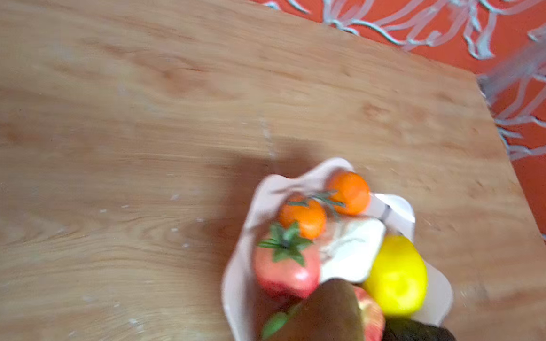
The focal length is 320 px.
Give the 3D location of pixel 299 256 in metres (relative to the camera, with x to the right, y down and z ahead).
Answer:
(0.022, 0.066, 0.255)

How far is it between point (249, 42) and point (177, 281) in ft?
1.033

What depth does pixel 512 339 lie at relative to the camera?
0.450 m

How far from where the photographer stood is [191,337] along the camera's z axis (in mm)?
270

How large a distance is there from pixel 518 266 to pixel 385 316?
38.0cm

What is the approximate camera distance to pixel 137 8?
390 millimetres

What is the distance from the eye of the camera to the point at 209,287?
0.295 metres

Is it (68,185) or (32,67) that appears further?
(32,67)

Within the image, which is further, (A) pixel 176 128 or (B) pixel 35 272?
(A) pixel 176 128

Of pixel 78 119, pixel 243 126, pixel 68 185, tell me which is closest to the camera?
pixel 68 185

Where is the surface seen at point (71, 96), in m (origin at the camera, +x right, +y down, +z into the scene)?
(-0.195, -0.067, 0.312)

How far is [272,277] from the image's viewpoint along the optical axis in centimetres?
26.0

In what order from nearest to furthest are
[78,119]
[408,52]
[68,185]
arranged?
[68,185] < [78,119] < [408,52]

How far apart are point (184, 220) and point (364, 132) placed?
0.305 m

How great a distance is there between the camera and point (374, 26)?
0.576 metres

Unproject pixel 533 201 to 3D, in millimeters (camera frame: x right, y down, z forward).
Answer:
(566, 66, 685)

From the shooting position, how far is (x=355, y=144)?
0.468m

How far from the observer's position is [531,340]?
0.468 metres

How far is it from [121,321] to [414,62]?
637 mm

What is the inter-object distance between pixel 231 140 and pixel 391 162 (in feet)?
0.847

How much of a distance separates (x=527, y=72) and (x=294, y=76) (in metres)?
0.590

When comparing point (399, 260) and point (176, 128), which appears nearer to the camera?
point (399, 260)

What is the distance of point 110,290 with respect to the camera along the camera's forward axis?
0.259 meters
